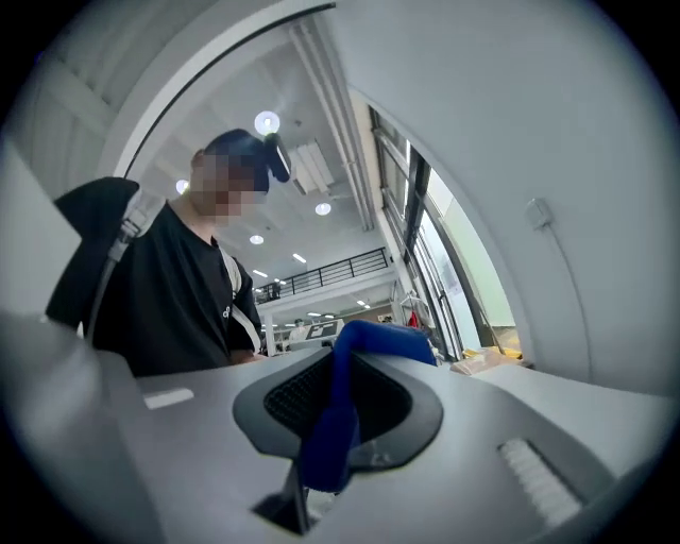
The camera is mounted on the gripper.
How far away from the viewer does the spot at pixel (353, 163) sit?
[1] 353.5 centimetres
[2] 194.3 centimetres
[1] 353.5 centimetres
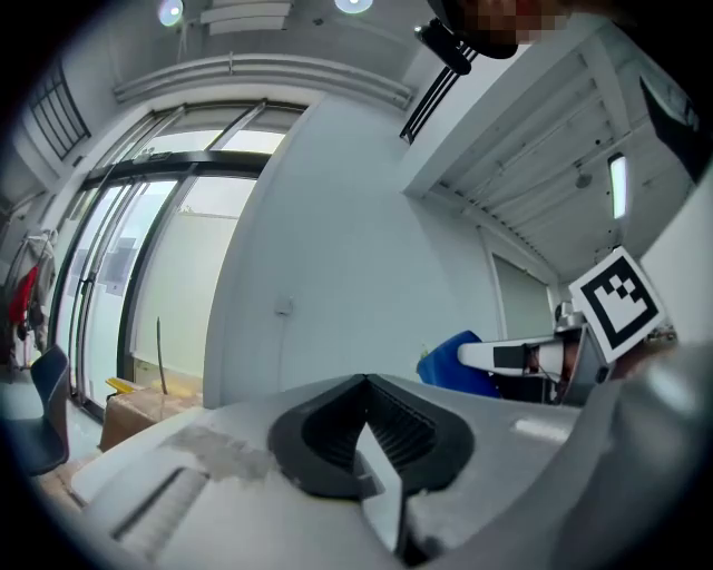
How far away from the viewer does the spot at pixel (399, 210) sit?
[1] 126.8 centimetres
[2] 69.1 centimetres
[1] 126.8 centimetres
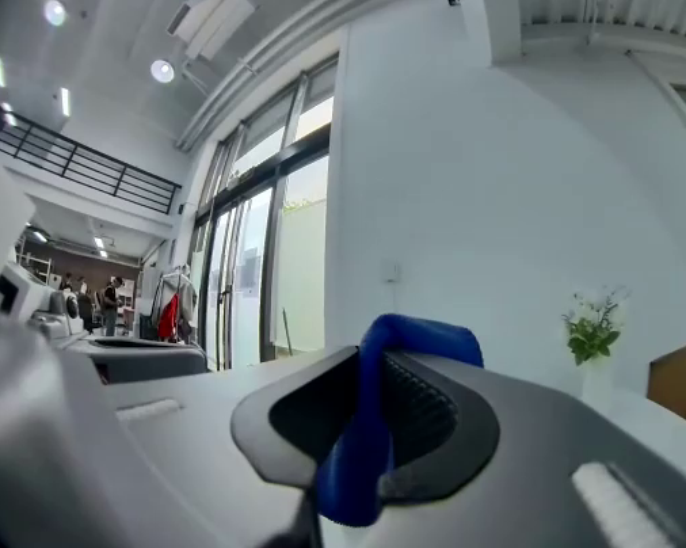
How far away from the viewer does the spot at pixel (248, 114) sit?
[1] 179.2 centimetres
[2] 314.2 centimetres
[2] 314.2 centimetres
